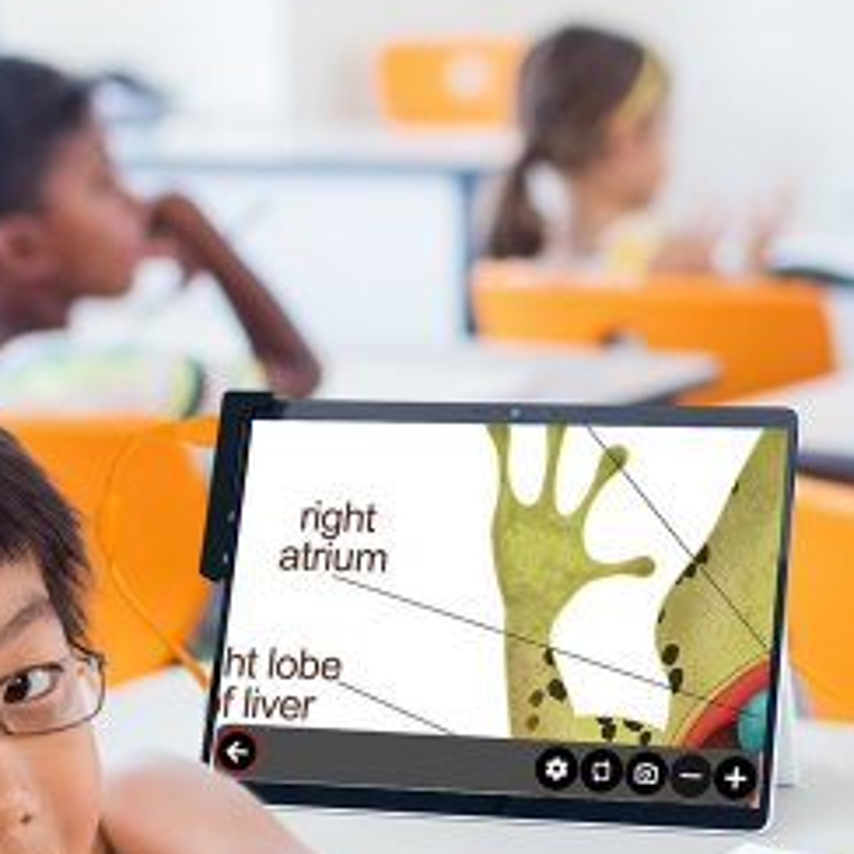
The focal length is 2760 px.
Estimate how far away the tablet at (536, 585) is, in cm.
157.9
